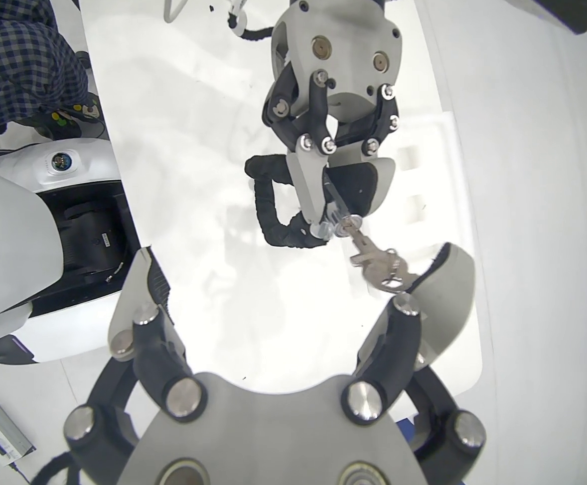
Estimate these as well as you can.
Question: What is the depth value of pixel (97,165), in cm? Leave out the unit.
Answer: 57.1

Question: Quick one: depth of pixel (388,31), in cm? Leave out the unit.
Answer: 13.0

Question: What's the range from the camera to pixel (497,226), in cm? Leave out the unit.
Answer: 123.0

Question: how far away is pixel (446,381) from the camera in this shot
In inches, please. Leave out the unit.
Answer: 20.7

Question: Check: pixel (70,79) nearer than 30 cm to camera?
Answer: No.

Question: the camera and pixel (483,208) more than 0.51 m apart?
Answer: Yes.

